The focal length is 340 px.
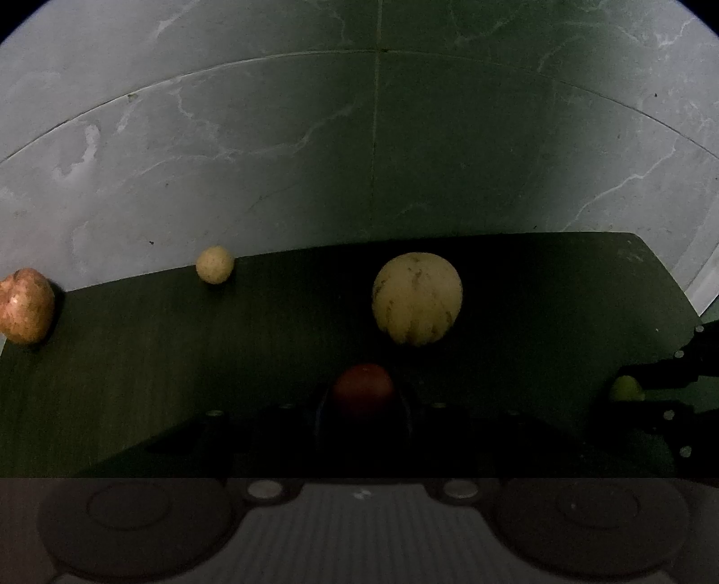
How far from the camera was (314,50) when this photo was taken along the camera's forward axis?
139 millimetres

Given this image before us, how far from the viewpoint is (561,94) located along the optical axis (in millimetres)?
173

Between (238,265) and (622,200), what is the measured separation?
0.385 meters

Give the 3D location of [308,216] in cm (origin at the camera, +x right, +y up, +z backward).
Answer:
(-4.0, 6.8, -22.9)

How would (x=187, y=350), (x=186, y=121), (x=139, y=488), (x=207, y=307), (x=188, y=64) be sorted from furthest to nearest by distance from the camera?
1. (x=207, y=307)
2. (x=187, y=350)
3. (x=186, y=121)
4. (x=188, y=64)
5. (x=139, y=488)

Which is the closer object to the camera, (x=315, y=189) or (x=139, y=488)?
(x=139, y=488)

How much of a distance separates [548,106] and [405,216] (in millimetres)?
144

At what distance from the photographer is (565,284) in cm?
23.2

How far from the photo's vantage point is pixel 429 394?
0.177 m

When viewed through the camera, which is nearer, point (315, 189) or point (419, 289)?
point (419, 289)

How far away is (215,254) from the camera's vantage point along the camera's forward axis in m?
0.208

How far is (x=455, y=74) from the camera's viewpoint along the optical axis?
0.530ft

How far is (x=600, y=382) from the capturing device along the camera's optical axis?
0.178 metres

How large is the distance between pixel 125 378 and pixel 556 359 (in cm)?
28.2

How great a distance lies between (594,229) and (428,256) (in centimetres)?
25.5

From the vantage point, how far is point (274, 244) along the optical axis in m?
0.242

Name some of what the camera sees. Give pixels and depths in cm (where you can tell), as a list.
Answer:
- green fruit (625, 388): 15.2 cm
- small beige fruit (214, 264): 20.7 cm
- reddish apple (24, 306)
- dark green board (179, 359): 18.5 cm
- pale striped melon (416, 298): 16.5 cm
- small red fruit (363, 388): 14.2 cm

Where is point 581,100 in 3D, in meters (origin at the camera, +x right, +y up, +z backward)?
(0.168, 0.162, -0.176)
